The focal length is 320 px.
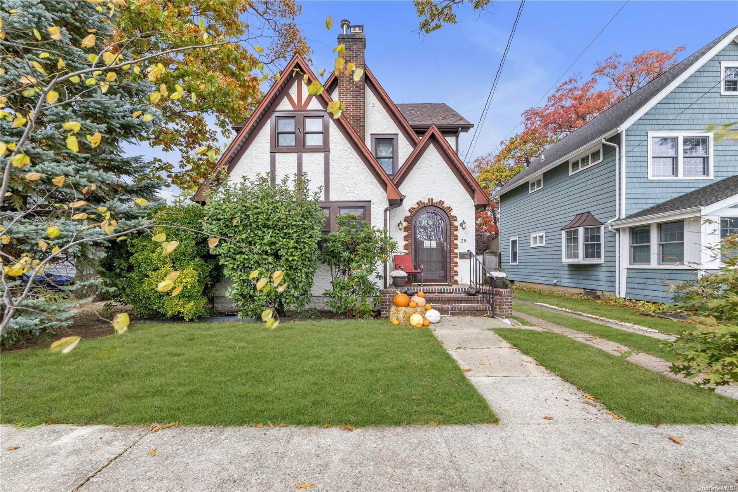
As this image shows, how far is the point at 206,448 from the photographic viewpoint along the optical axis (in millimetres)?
2865

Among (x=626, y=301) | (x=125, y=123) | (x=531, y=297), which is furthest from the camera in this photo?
(x=531, y=297)

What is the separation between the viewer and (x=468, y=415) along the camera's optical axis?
3.34 metres

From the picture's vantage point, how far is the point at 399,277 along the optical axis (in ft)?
27.8

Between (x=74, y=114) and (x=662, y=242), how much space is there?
51.4 ft

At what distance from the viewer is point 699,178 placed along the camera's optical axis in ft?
34.4

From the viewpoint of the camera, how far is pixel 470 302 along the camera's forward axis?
8.46 metres

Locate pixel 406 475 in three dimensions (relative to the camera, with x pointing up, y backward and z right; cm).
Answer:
(-183, -254, 30)

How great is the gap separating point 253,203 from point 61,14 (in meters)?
4.79

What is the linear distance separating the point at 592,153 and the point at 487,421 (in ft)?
42.5

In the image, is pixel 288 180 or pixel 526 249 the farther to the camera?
pixel 526 249

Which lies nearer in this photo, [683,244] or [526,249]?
[683,244]

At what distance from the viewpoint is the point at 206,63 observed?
12.0 meters

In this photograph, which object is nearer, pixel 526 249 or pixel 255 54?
pixel 255 54

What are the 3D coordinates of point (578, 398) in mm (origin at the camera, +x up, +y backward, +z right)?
(-1825, -3818, 2520)

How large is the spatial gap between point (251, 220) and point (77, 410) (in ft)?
15.0

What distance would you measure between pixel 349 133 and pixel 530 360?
7.19 m

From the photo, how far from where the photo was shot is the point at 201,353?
517 cm

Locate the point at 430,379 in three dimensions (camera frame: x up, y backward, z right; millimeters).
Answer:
(-1758, -4191, 811)

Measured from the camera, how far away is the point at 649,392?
3832mm

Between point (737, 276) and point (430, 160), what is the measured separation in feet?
28.7

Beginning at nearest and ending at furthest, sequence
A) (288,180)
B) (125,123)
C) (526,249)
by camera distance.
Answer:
(125,123), (288,180), (526,249)

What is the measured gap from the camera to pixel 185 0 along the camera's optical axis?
10.4 metres
